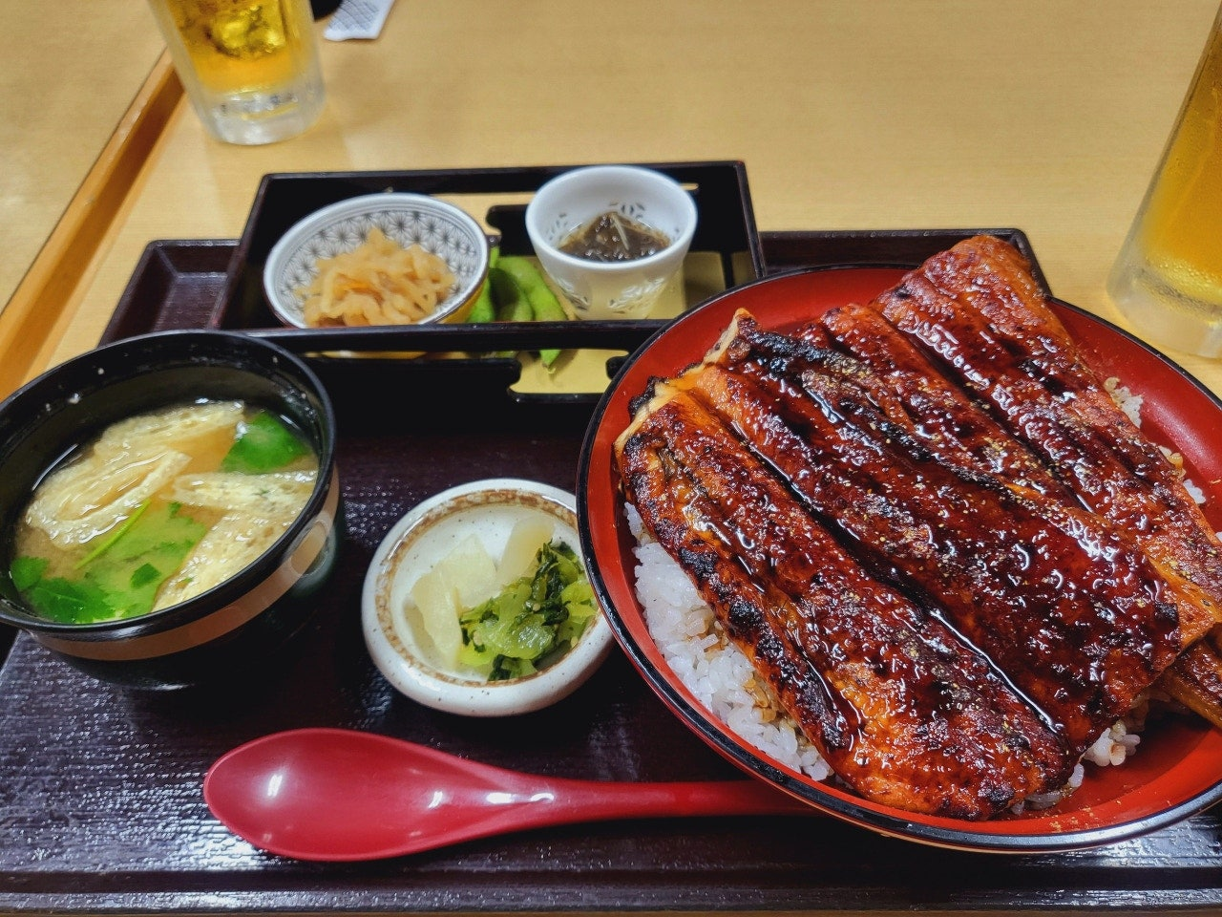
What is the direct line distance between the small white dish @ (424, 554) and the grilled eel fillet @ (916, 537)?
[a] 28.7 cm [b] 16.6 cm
b
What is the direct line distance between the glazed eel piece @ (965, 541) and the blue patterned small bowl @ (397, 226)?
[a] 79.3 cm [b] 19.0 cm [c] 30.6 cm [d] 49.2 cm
c
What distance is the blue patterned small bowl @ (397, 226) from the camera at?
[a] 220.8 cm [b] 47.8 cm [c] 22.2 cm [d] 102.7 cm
b
